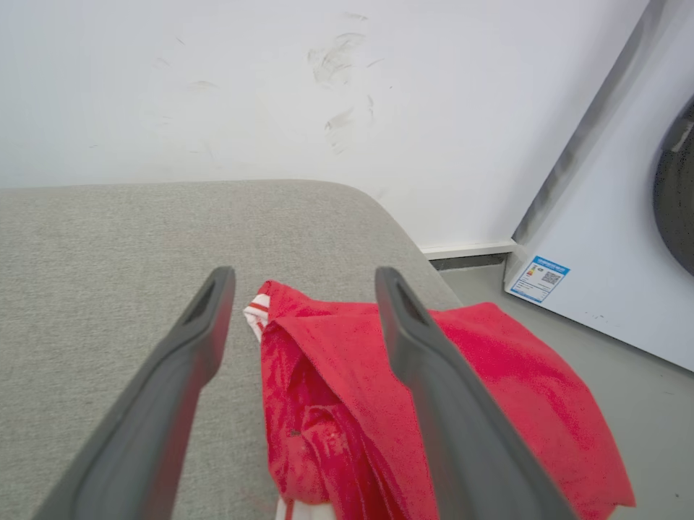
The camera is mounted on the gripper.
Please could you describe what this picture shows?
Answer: Two gripper fingers reach over a crumpled piece of red fabric on a grey surface, with a scuffed white wall behind and a white appliance to the right.
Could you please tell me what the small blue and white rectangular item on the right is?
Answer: A printed label sticker
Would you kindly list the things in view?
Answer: A red cloth with white trim, a grey fabric surface, a white wall, a grey floor, a white appliance with a label, and two dark gripper fingers are in view.
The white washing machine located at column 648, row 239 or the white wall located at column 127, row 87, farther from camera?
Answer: I think the white washing machine.
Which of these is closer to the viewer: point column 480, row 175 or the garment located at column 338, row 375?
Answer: The garment located at column 338, row 375 sits closer.
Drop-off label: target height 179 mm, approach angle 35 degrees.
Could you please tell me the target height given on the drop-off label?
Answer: 179 mm
